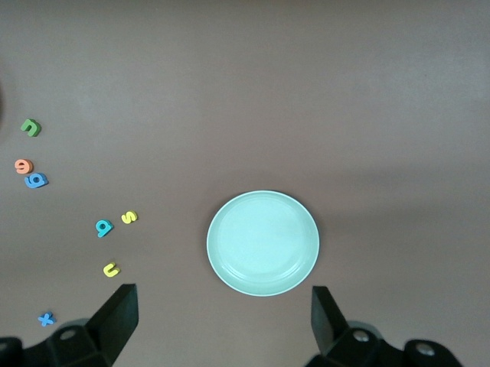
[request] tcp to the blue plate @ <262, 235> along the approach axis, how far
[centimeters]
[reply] 36.8 centimeters
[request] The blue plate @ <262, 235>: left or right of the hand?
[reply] right
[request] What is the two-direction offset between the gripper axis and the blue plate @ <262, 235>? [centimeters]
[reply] 4.4 centimeters right and 7.5 centimeters down
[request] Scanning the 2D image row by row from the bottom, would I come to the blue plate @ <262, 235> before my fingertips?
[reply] no
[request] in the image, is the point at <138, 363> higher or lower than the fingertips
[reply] lower
